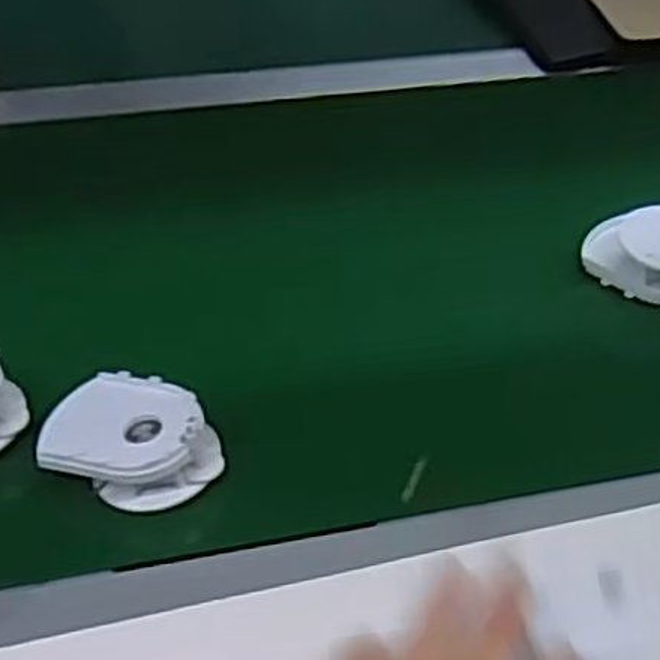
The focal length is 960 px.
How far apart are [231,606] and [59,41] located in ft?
6.059

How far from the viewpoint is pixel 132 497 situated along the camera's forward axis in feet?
1.621

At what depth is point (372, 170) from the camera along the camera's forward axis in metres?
0.806

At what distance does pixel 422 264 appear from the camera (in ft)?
2.633

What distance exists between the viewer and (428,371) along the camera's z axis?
794mm

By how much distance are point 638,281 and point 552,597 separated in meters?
0.248

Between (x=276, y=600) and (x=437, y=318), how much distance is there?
40.1 cm

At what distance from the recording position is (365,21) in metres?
1.386

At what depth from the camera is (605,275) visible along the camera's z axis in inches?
23.74

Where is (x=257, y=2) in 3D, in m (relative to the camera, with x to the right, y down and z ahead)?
(-0.094, -0.459, 1.477)

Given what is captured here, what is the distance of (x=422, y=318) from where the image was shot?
798 mm

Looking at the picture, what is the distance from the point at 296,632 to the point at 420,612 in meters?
0.080

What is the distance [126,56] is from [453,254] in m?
1.423

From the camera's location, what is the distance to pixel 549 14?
32.62 inches

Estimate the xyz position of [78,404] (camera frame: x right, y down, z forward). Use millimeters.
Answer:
(-125, 40, 509)

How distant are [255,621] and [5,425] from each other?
0.182 metres

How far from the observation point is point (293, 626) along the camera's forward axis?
43.3 centimetres

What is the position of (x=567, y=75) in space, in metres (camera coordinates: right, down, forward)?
(0.193, -0.201, 0.784)
